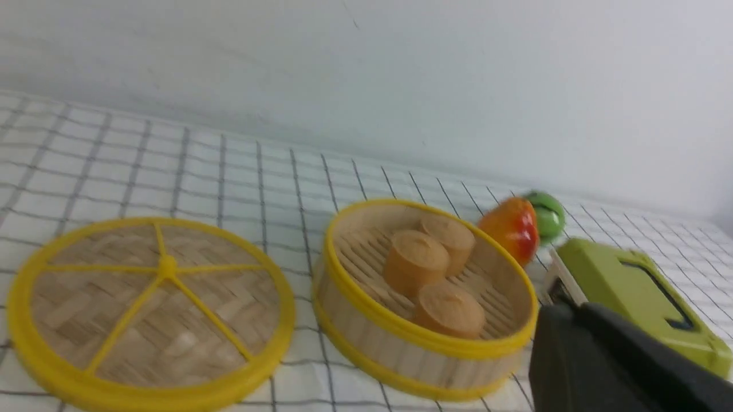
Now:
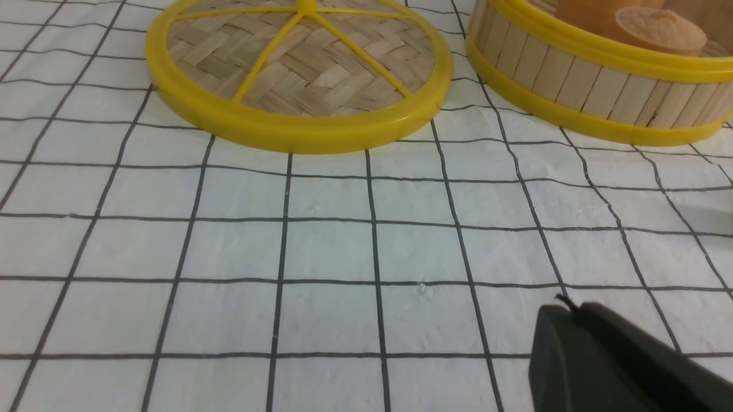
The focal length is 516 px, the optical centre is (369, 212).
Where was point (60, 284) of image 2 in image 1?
out of view
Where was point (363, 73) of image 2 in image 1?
[212, 338]
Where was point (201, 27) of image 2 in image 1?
[67, 284]
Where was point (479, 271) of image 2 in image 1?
out of view
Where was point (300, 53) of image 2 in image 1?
[156, 319]
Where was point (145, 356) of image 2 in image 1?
out of view
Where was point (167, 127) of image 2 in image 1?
[16, 392]
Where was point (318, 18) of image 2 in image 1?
[177, 281]
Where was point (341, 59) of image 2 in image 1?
[192, 325]
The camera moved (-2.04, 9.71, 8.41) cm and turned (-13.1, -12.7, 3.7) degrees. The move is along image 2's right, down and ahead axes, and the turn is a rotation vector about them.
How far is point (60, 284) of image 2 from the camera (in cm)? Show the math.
In image 1: out of view, so can't triangulate
Depth by eye ≈ 23.1 cm
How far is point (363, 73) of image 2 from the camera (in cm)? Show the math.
In image 1: (212, 338)
Lens distortion: small
Without the rotation = (212, 338) rotated by (13.1, 12.7, -3.7) degrees = (338, 220)
Disparity in y = 220 − 73 = 147 px
Pixels from centre = 220 − 212 = 8 px
Depth = (focal length × move down − pixels from centre × move ahead) ÷ disparity = (516 × 9.71 − 8 × 8.41) ÷ 147 = (5010.36 − 67.28) ÷ 147 = 4943.08 ÷ 147 = 33.6 cm
